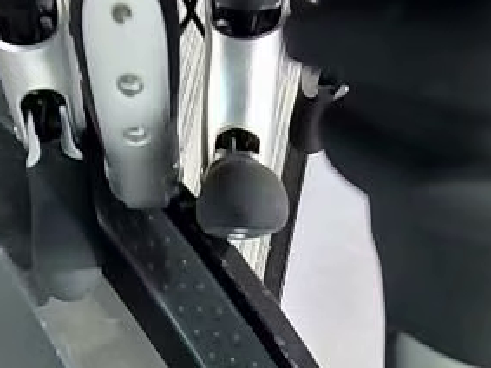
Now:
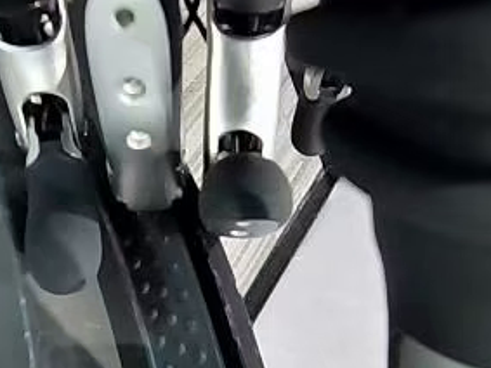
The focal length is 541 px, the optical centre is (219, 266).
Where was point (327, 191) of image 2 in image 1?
hidden
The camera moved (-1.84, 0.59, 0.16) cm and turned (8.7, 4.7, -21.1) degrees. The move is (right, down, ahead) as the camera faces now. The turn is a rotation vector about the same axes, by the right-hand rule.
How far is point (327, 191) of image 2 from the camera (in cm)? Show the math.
Same point in image 1: hidden, so can't triangulate
Estimated depth ≈ 120.5 cm
